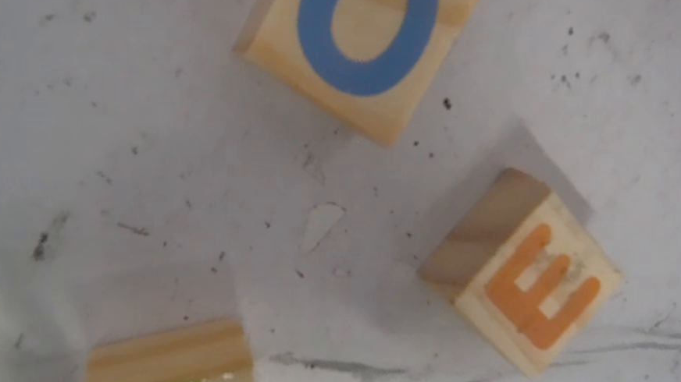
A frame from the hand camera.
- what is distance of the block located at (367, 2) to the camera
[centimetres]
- 8.3 cm
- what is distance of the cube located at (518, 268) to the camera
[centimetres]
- 10.5 cm
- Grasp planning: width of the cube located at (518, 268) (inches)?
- 1.3 in
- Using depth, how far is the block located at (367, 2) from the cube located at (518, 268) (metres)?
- 0.059 m
